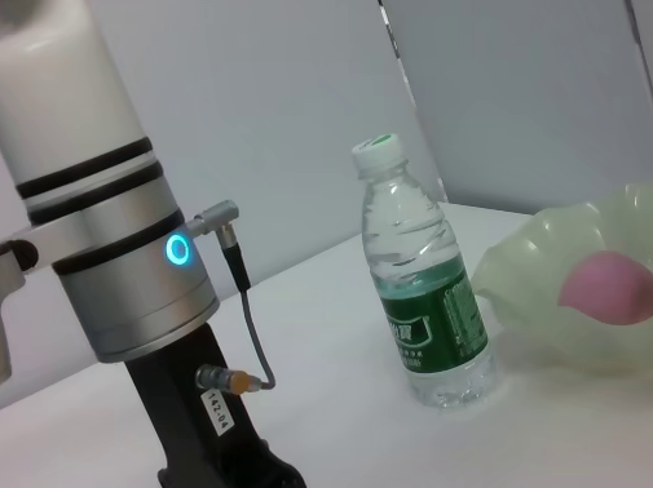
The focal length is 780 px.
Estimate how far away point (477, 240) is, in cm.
79.6
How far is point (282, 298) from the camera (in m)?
0.82
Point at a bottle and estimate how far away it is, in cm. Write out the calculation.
Position in the image: (410, 248)
Endpoints: (375, 139), (461, 404)
Span in pixels = √((461 − 375)² + (404 − 139)²) = 279 px
Actual span ≈ 17.9 cm
Depth = focal length × actual span / span in pixels = 780 × 17.9 / 279 = 50.0 cm
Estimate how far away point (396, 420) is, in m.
0.51
